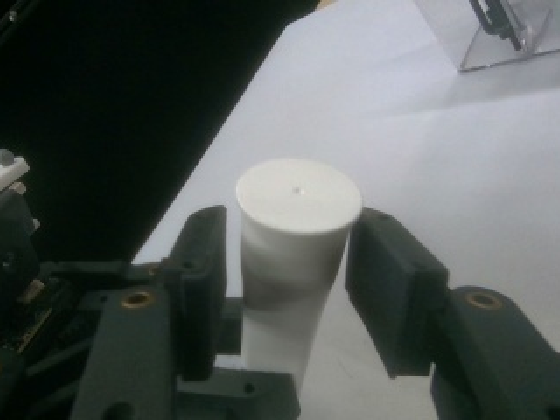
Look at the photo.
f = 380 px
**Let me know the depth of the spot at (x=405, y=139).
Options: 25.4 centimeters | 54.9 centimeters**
25.4 centimeters

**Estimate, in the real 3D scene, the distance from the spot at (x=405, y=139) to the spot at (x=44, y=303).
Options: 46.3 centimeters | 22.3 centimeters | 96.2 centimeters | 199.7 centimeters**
22.3 centimeters

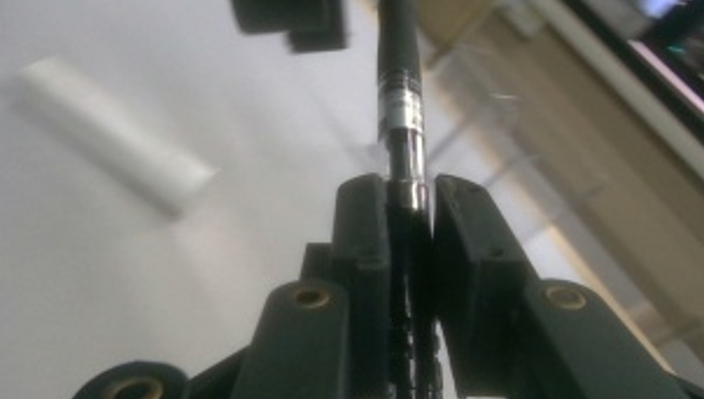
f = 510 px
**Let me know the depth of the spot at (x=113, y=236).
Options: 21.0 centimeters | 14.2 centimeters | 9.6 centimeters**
21.0 centimeters

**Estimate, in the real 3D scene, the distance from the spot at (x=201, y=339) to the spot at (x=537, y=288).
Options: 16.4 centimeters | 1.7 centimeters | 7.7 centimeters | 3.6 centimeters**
16.4 centimeters

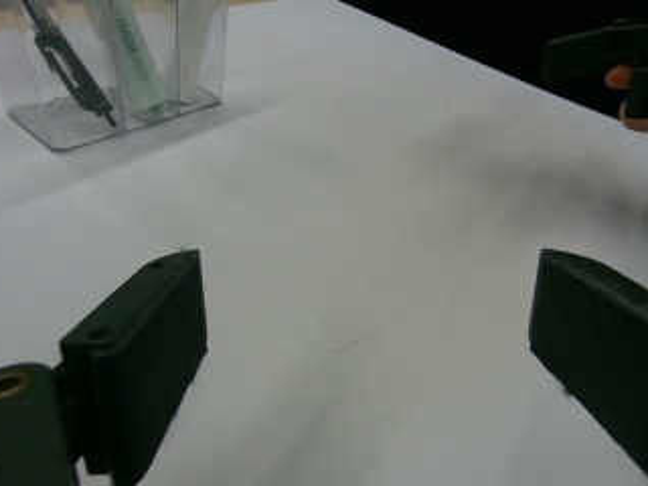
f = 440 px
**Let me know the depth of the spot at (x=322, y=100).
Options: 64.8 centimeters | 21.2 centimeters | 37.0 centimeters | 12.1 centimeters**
37.0 centimeters

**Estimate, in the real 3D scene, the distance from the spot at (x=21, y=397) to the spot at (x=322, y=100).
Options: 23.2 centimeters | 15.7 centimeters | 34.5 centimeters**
34.5 centimeters

